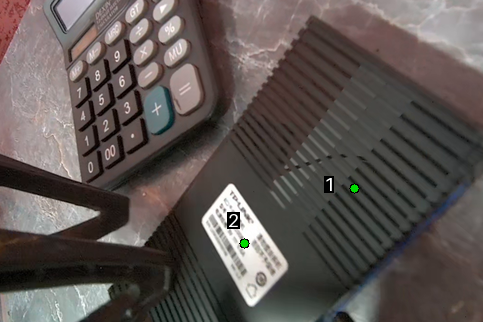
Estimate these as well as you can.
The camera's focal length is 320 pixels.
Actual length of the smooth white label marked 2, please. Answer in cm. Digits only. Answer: 3.5
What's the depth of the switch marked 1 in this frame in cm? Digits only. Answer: 9.2
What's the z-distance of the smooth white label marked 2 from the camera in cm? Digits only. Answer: 11.0
